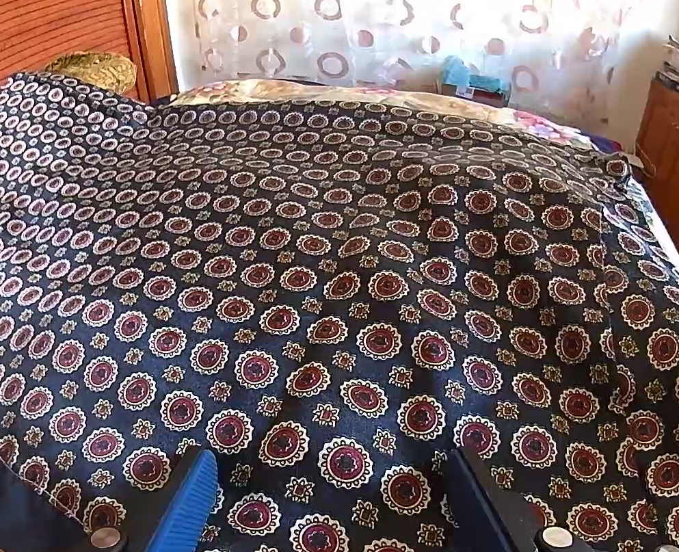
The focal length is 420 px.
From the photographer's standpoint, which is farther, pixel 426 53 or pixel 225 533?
pixel 426 53

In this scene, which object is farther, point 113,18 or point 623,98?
point 623,98

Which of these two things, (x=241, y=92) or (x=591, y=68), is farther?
(x=591, y=68)

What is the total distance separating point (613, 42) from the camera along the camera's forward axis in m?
1.395

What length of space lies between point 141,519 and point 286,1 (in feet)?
7.067

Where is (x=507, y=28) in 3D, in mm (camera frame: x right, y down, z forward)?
(739, -1147, 1561)

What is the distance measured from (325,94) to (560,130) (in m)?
0.747

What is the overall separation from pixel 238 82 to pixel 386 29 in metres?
0.803

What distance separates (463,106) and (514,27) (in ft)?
2.568

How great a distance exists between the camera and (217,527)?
108 mm

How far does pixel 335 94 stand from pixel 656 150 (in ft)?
4.728

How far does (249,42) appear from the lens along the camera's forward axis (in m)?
1.878

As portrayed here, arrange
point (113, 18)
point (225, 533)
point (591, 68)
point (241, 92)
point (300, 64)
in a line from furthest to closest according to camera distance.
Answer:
point (300, 64) → point (591, 68) → point (241, 92) → point (113, 18) → point (225, 533)

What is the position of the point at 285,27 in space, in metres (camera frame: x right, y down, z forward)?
(-0.249, -1.225, 1.796)

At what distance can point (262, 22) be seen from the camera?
1.799 m

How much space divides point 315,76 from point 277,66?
0.203 meters

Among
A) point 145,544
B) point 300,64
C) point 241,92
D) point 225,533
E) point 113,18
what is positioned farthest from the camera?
point 300,64

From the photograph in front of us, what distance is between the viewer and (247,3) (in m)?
1.741

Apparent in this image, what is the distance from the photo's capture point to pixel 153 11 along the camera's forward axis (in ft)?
5.542

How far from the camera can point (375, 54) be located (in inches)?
70.80

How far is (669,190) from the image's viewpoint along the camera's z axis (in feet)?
4.402

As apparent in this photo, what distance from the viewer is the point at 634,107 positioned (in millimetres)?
1555

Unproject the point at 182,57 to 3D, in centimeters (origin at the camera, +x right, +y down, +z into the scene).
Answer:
(-83.5, -123.6, 198.8)
